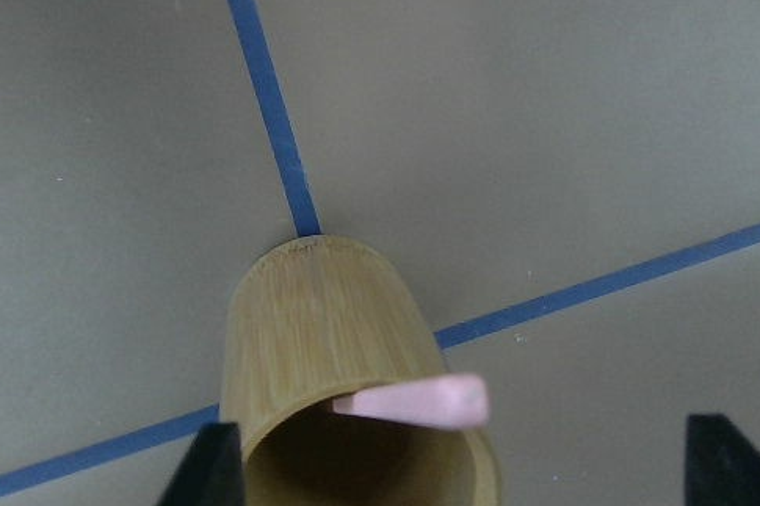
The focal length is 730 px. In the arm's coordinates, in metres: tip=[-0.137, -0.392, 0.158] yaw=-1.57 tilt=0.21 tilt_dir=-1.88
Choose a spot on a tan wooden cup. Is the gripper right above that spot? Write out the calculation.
Tan wooden cup: at (326, 323)
Spot straight below the gripper: (431, 382)
Gap right in the image: about -0.022 m
Gap up in the image: about -0.002 m
Image right, in the arm's axes = (cos(yaw), sin(yaw)) = (cos(-1.57), sin(-1.57)) = (0.001, -1.000)
Image up, in the arm's axes = (-sin(yaw), cos(yaw)) = (1.000, 0.001)
Move = gap right * image right + gap up * image up = -0.022 * (0.001, -1.000) + (-0.002) * (1.000, 0.001) = (-0.002, 0.022) m
Goal = tip + move = (-0.137, -0.392) + (-0.002, 0.022) = (-0.139, -0.370) m
Distance to move = sqrt((-0.002)^2 + 0.022^2) = 0.022 m
Lined up (within 0.02 m)? 0.022 >= 0.02, so no
